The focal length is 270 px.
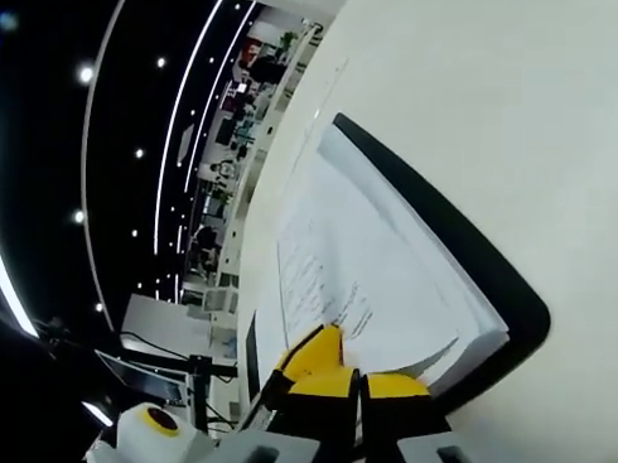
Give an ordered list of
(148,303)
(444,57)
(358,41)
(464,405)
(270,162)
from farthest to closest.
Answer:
1. (148,303)
2. (270,162)
3. (358,41)
4. (444,57)
5. (464,405)

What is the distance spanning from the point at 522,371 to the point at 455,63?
0.173 m

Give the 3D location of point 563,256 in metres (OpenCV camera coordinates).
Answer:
(0.081, 0.006, 0.056)

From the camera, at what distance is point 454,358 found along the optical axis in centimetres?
7.7

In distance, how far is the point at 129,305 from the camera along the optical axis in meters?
4.141

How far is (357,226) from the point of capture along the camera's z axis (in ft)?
0.573

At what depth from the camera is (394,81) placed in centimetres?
20.0

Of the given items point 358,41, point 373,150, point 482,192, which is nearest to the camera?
point 482,192

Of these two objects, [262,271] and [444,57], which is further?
[262,271]

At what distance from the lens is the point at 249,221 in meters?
1.008

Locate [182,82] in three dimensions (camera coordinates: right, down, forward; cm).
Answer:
(-247.4, -278.6, 402.5)

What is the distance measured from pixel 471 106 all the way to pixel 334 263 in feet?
0.450

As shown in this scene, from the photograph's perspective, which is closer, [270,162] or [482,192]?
[482,192]

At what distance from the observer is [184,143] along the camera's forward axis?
18.859ft

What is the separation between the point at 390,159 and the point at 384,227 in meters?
0.054

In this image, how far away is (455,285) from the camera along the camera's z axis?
0.089m

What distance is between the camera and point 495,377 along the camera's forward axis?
0.067 m

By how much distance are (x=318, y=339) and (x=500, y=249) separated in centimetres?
10.6

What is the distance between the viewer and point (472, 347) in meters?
0.073

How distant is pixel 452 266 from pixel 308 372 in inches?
3.65

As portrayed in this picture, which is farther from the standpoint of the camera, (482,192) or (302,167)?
(302,167)

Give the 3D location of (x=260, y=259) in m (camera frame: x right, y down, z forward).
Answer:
(-0.105, 0.058, 0.567)

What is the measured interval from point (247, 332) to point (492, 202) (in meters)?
0.552
